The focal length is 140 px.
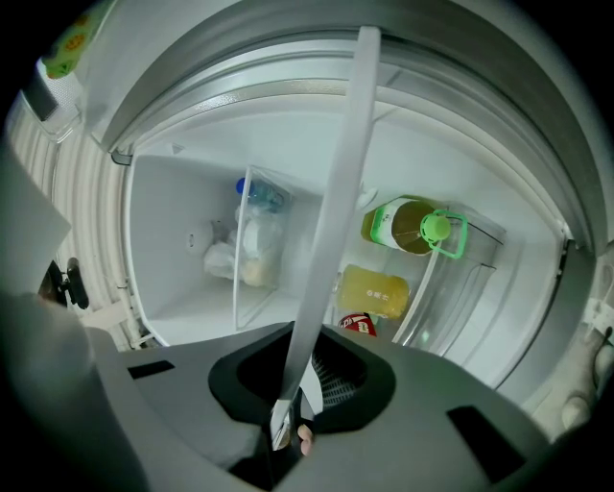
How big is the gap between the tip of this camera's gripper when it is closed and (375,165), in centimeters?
19.0

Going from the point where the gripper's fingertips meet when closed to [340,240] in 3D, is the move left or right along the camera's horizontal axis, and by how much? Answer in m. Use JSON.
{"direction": "right", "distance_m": 0.021}

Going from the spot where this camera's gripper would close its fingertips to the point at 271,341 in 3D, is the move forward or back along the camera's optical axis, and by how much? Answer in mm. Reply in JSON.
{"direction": "back", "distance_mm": 36}

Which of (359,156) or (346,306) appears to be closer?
(359,156)

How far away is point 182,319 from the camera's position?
315 millimetres

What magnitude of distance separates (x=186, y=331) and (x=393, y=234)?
0.52 meters

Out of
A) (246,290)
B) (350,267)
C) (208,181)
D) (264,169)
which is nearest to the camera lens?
(264,169)

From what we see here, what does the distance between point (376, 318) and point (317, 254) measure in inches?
15.37

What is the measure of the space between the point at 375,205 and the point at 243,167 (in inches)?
12.98

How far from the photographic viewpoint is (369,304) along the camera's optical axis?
279 mm

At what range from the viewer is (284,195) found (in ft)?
1.51

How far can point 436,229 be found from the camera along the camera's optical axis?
0.477ft

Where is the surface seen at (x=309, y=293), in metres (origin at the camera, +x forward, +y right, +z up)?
(0.065, 0.001, -0.021)

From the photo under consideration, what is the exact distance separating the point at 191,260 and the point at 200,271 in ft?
0.19

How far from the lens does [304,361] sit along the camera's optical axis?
0.232 ft

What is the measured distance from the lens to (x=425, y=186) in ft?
0.53

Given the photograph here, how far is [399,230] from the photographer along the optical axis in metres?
0.20

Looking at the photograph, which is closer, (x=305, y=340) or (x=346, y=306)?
(x=305, y=340)

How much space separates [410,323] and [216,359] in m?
0.33

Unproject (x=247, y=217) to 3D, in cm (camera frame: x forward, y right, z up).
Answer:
(35.5, -14.9, 7.9)

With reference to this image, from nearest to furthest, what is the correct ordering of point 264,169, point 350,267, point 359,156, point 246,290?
1. point 359,156
2. point 264,169
3. point 350,267
4. point 246,290

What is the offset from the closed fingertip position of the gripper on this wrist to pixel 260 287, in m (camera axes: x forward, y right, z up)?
(0.476, -0.184, -0.111)

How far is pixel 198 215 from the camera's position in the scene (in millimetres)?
374

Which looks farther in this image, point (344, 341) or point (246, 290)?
point (246, 290)

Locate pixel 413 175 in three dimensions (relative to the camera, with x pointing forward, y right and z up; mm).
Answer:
(147, 134, 92)

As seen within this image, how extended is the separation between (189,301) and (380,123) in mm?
596

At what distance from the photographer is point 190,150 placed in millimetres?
185
